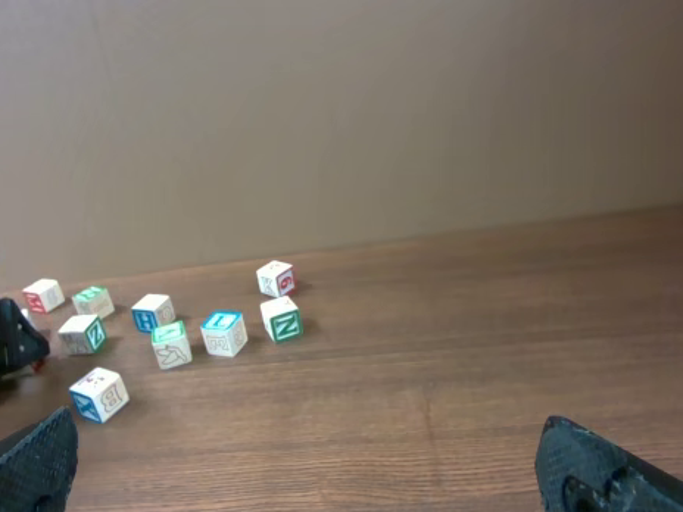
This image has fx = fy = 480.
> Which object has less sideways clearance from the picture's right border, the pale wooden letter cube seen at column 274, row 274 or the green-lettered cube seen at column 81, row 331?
The pale wooden letter cube
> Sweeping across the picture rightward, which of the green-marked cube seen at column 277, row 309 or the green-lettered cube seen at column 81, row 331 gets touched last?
The green-marked cube
